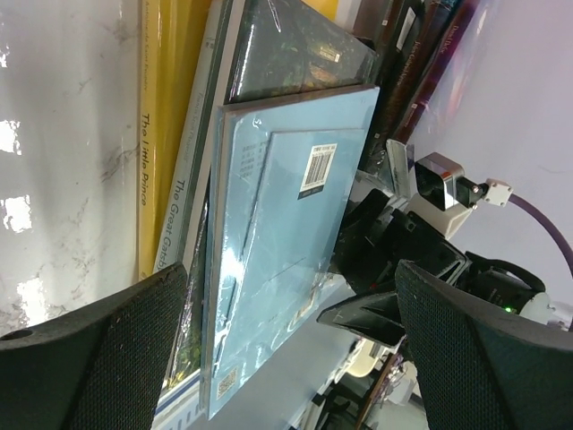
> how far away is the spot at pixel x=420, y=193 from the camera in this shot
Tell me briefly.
The spot at pixel x=420, y=193 is at a depth of 13.0in.
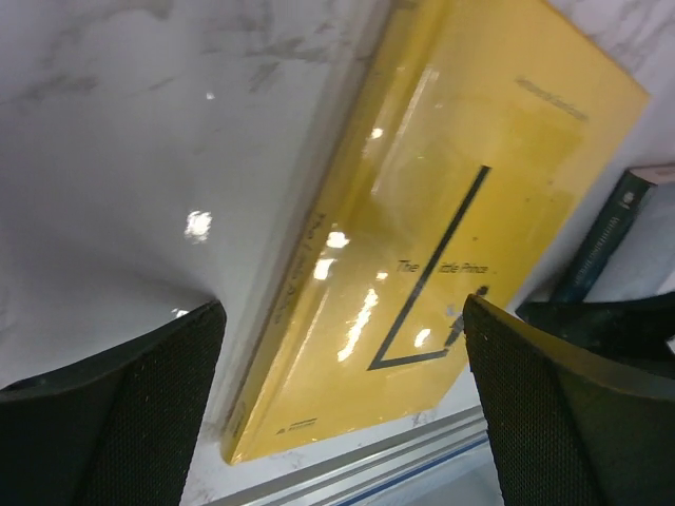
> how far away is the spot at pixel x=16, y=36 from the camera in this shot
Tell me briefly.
The spot at pixel x=16, y=36 is at a depth of 3.3in.
